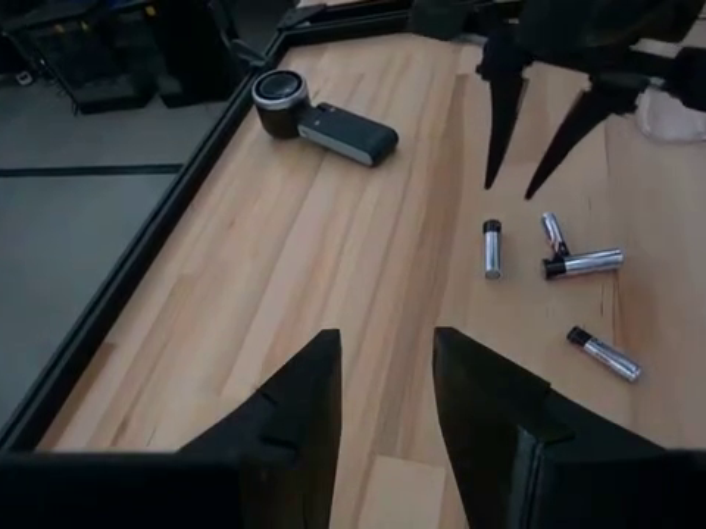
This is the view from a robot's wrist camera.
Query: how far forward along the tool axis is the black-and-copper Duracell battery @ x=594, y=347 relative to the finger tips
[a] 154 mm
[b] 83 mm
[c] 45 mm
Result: [a]
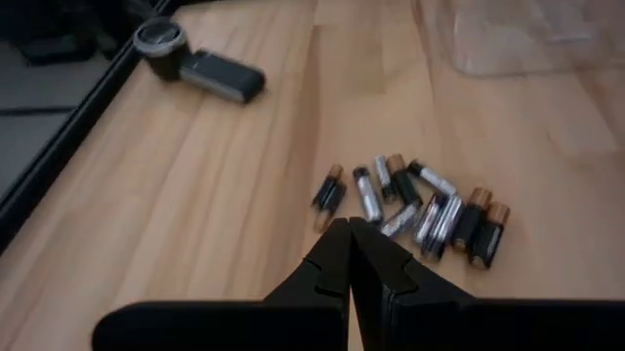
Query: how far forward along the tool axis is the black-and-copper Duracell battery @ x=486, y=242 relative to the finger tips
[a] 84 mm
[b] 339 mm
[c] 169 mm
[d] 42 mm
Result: [a]
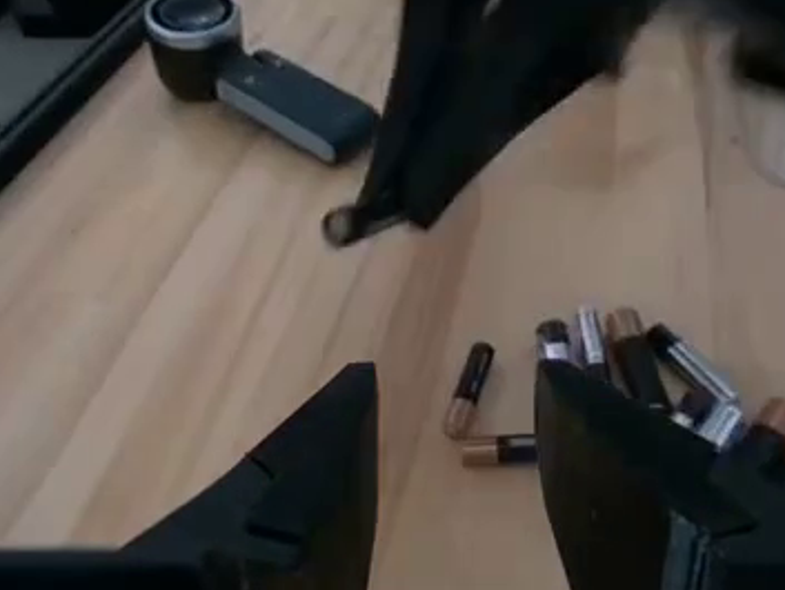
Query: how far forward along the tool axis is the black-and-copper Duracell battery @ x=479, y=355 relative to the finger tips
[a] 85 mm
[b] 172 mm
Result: [b]
